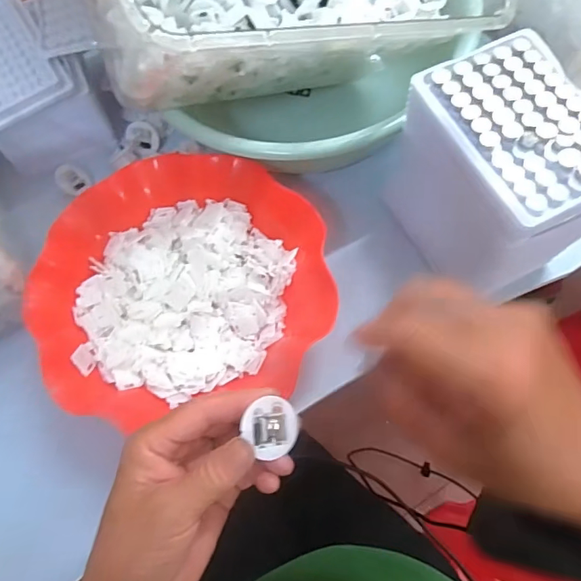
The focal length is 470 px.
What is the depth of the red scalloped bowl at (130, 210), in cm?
37.9
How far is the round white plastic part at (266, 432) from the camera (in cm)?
25.7
